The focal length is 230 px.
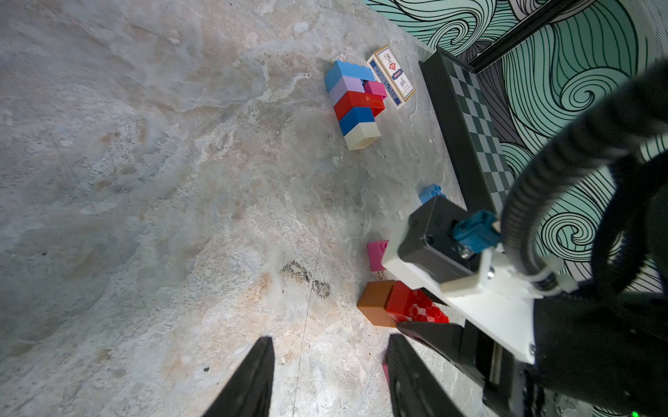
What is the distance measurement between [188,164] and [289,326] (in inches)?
6.07

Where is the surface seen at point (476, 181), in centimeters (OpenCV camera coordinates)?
(28.0, -5.5, 44.7)

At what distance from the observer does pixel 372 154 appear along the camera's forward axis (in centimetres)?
33.2

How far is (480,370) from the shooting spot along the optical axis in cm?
14.6

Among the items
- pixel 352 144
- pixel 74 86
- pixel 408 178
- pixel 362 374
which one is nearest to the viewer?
pixel 74 86

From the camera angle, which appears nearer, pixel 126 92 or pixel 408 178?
pixel 126 92

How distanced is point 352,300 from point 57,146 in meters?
0.257

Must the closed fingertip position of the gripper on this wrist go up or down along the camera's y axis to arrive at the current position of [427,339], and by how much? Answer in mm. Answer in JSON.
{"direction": "down", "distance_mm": 43}

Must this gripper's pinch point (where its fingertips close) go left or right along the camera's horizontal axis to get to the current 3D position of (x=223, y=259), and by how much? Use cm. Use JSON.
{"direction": "left", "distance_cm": 8.6}

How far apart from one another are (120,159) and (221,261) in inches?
3.87

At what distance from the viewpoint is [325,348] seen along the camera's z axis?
8.61 inches

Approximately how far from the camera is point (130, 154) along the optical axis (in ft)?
0.566

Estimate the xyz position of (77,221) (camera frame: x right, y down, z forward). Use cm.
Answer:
(-16.0, 0.5, 14.8)

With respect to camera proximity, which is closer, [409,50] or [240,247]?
[240,247]

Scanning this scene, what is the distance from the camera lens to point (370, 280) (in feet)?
0.887

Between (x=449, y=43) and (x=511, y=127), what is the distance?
10.86 inches

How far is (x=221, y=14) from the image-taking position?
0.819 feet

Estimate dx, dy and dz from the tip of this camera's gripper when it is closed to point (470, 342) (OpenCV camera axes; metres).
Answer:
(0.094, 0.031, 0.060)

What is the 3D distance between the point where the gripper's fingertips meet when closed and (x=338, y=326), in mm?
148

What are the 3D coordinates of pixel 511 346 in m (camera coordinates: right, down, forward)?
(0.102, 0.071, 0.131)

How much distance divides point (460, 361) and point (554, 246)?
0.662 metres

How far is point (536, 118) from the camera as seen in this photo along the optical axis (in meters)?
0.612

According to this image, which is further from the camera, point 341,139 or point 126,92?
point 341,139

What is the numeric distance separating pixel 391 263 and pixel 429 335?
0.272ft

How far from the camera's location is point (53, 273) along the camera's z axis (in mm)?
136

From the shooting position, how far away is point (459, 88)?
0.491m

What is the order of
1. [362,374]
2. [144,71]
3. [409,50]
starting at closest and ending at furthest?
[144,71], [362,374], [409,50]
